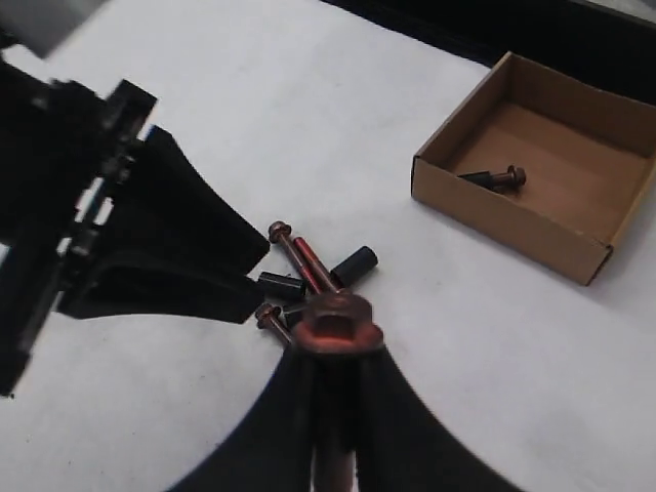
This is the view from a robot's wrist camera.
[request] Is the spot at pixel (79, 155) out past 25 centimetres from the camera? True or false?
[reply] false
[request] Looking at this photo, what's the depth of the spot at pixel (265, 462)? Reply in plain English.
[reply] It's 7.0 centimetres away.
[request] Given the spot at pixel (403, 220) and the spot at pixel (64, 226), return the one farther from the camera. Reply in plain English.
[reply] The spot at pixel (403, 220), it's more distant.
